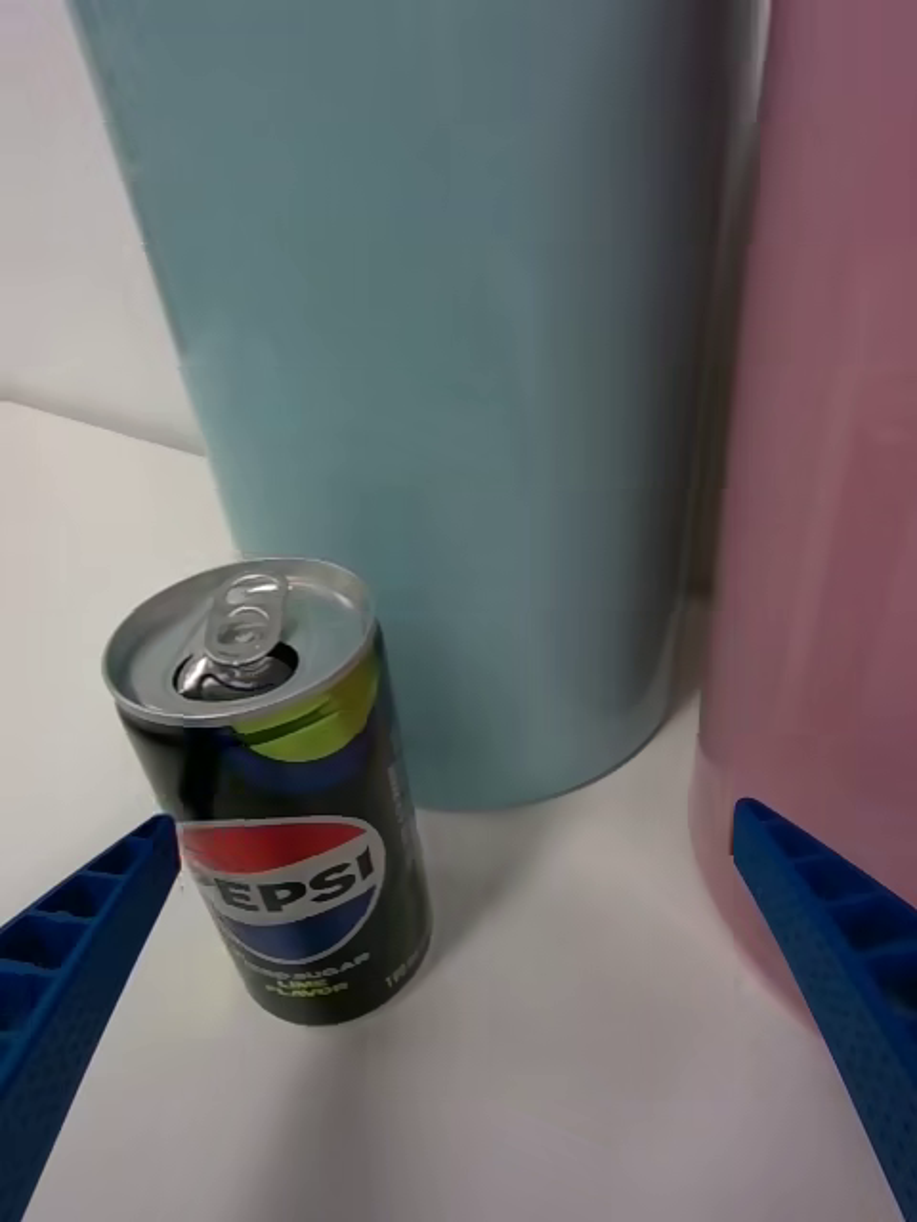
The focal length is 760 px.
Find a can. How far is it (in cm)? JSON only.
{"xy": [277, 821], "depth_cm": 13.9}
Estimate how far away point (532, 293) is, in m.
0.149
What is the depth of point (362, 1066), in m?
0.174
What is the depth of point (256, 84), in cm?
13.0
